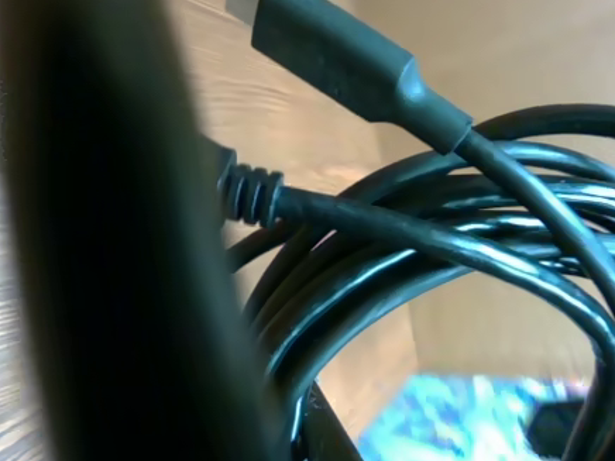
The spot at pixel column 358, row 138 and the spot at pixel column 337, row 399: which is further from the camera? the spot at pixel column 358, row 138
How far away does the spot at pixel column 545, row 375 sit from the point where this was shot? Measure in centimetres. 86.2 centimetres
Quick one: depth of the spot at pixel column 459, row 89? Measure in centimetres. 87.2 centimetres
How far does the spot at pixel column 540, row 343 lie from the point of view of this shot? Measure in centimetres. 85.9 centimetres
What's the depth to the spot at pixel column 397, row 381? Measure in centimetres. 87.5 centimetres
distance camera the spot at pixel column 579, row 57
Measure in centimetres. 77.3 centimetres
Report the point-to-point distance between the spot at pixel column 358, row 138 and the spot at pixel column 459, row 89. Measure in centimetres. 20.3 centimetres
